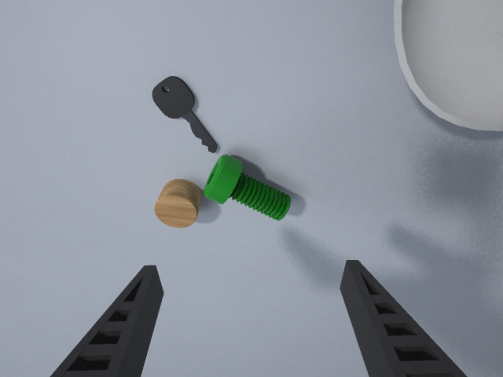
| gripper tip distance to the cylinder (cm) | 9 |
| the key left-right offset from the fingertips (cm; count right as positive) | -4 |
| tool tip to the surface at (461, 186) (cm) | 17 |
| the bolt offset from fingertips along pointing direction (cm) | 7 |
